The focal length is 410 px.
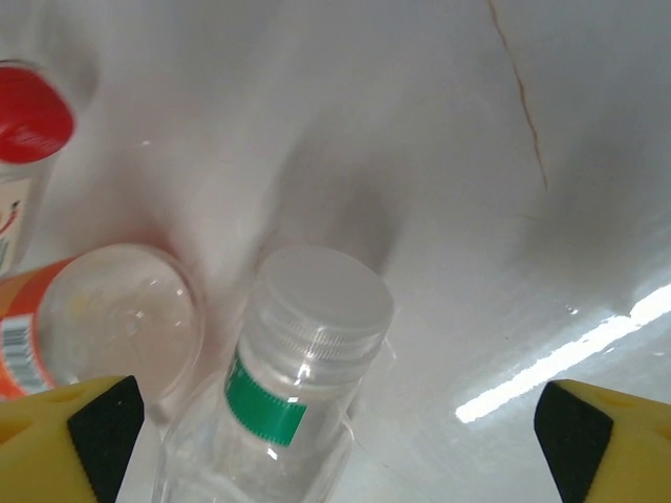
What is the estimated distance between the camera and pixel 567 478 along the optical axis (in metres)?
0.084

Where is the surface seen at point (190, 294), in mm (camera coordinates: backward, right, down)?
(-167, -58, 18)

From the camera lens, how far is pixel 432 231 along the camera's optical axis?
12.5 cm

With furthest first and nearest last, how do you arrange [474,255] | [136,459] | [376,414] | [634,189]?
[136,459] → [376,414] → [474,255] → [634,189]

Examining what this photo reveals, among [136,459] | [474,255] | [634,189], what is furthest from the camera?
[136,459]

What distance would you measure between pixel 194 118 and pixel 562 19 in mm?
115

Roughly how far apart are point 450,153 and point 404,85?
23 millimetres

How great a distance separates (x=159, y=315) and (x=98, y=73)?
95 millimetres

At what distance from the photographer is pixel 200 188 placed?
0.509ft

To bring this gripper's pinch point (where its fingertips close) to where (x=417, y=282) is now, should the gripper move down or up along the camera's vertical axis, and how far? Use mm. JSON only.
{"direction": "up", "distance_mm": 24}

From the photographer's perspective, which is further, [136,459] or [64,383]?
[136,459]

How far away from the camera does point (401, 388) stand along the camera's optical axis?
149 mm

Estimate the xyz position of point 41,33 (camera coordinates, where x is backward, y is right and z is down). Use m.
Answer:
(-0.160, -0.114, -0.086)

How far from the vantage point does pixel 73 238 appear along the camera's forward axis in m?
0.197

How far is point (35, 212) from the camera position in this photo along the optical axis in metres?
0.196

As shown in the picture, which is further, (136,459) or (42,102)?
(136,459)

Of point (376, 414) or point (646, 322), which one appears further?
point (376, 414)

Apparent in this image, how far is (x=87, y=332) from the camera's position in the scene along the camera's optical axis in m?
0.130

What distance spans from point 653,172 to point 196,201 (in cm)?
14.3

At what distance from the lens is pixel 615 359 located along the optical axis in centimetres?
11.5

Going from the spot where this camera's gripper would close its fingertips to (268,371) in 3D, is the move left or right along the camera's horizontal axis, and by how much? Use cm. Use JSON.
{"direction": "left", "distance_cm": 1.9}

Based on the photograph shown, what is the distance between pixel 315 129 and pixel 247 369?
7.5 centimetres

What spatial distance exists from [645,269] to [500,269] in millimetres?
35

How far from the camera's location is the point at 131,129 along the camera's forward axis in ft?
0.521

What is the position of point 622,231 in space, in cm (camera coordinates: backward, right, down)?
(-10.4, 7.4, -0.5)

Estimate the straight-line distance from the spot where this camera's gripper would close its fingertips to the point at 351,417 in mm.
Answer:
77

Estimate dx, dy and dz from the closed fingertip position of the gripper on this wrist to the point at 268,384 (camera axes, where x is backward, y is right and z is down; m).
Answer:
(-0.019, -0.019, 0.003)
